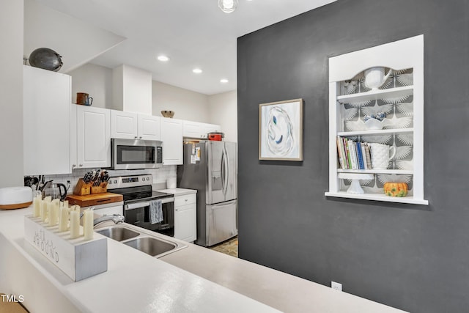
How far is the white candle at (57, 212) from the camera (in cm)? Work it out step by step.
Edge pixels: (56, 199), (57, 224)
Physical size ≈ 9.4 cm
Size in pixels = √((57 − 56)² + (224 − 199)²) = 25 px
Focal length ≈ 260 px
Distance = focal length × physical size ÷ size in pixels = 260 × 9.4 ÷ 25 = 97.8 cm
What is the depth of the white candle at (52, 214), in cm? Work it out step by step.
Edge pixels: (52, 201), (52, 225)
Physical size ≈ 9.1 cm
Size in pixels = 225 − 201 = 24 px
Distance = focal length × physical size ÷ size in pixels = 260 × 9.1 ÷ 24 = 98.6 cm
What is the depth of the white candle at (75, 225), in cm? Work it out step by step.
Edge pixels: (74, 210), (75, 238)
Physical size ≈ 8.8 cm
Size in pixels = √((75 − 74)² + (238 − 210)²) = 28 px
Distance = focal length × physical size ÷ size in pixels = 260 × 8.8 ÷ 28 = 81.7 cm
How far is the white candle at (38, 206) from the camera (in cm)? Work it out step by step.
Edge pixels: (38, 195), (36, 217)
Physical size ≈ 9.2 cm
Size in pixels = √((38 − 36)² + (217 − 195)²) = 22 px
Distance = focal length × physical size ÷ size in pixels = 260 × 9.2 ÷ 22 = 108.7 cm
